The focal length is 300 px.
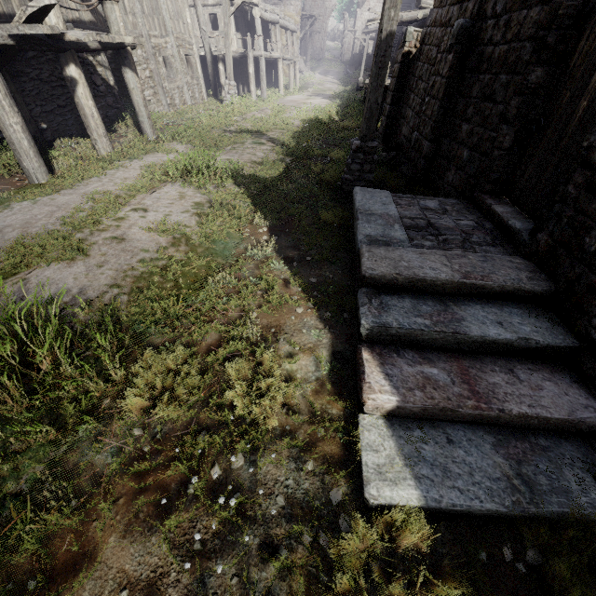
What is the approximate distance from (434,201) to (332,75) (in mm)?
46941

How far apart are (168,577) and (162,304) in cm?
265

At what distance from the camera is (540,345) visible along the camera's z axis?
10.6ft

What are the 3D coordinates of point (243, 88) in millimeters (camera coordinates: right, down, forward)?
(-4373, -16783, 23922)

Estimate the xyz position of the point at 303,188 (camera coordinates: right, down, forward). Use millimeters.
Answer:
(123, -2638, 7184)

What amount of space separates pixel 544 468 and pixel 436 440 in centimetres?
94

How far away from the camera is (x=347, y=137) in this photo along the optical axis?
12695 mm

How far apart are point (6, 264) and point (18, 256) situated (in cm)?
17

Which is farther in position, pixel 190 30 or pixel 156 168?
pixel 190 30

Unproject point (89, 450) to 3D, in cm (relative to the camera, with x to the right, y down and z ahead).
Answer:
(-185, 135, 265)

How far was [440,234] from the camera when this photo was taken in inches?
185

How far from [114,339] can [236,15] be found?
2764 centimetres

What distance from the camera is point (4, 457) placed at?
243 cm

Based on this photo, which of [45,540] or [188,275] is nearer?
[45,540]

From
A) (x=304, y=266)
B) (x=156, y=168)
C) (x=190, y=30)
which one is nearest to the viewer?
(x=304, y=266)

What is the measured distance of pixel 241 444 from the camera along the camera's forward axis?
2.71 metres

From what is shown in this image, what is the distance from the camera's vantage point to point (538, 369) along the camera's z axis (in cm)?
323

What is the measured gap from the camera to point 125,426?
2.81m

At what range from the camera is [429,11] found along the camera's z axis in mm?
16734

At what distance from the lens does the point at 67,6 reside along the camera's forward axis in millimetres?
9219

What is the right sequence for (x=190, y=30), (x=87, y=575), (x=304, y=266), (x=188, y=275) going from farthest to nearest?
(x=190, y=30), (x=304, y=266), (x=188, y=275), (x=87, y=575)

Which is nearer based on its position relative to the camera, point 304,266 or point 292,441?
point 292,441

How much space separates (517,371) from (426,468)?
1.56m
